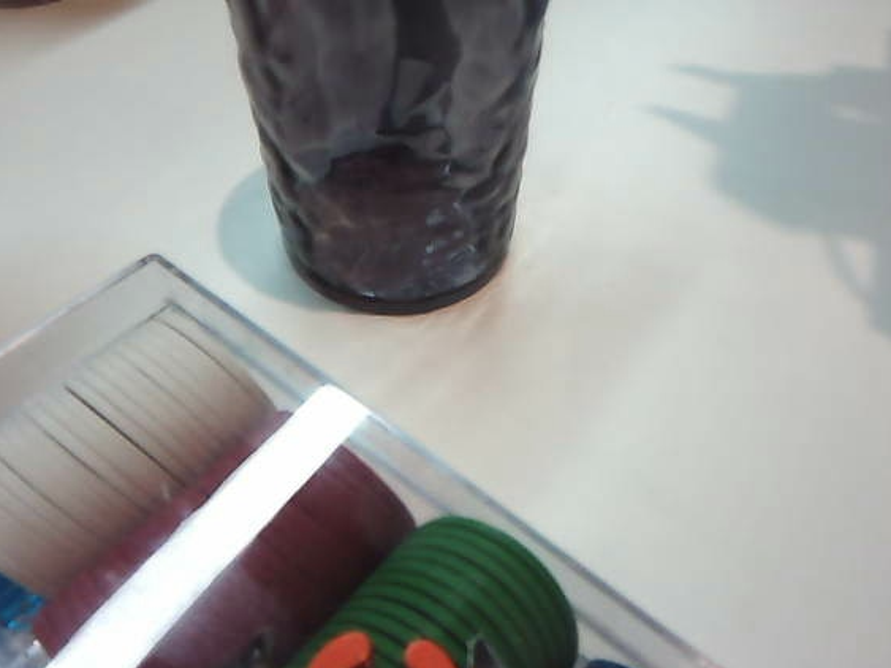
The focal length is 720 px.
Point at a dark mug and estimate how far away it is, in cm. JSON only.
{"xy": [388, 143], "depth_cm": 16.4}
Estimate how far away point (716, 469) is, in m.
0.179
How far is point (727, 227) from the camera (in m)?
0.234
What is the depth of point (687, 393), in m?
0.193
